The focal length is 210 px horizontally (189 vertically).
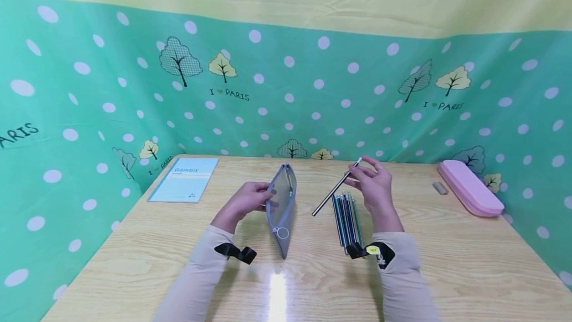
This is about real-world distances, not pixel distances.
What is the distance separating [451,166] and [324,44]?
1.829 feet

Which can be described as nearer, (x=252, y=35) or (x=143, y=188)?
(x=252, y=35)

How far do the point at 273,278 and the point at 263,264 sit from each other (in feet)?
0.13

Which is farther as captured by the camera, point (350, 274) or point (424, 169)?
point (424, 169)

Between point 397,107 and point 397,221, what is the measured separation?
39.3 cm

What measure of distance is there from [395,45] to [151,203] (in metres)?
0.77

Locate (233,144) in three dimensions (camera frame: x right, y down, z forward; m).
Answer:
(-0.179, -0.064, 0.730)

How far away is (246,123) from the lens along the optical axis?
26.19 inches

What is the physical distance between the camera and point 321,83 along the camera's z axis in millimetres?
553

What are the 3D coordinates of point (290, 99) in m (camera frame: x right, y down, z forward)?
(0.013, -0.190, 0.590)

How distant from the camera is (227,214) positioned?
391 millimetres

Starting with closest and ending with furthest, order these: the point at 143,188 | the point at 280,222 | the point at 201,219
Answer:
the point at 280,222 → the point at 201,219 → the point at 143,188

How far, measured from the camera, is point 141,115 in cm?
63.8

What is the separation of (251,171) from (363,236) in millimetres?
398

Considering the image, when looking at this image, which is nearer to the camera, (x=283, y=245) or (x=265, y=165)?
(x=283, y=245)

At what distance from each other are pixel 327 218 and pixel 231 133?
1.376ft

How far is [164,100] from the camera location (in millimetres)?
629

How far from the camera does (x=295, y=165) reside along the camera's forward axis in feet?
2.40

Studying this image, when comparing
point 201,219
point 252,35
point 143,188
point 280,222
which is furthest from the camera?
point 143,188

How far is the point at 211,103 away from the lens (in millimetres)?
621

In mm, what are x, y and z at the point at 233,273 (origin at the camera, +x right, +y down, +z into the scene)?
(-109, 259, 443)

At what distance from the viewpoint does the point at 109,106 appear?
21.21 inches

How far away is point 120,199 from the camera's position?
1.772 ft
